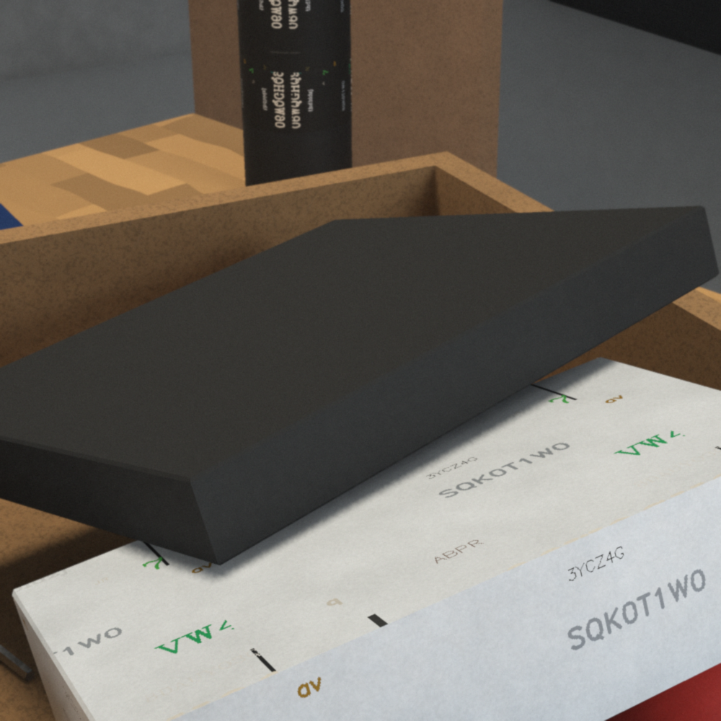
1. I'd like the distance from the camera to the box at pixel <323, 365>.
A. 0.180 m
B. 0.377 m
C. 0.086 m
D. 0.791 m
B
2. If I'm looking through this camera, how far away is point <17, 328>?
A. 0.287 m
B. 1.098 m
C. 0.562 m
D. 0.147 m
C
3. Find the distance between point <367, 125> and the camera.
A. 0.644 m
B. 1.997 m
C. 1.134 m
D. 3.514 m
B
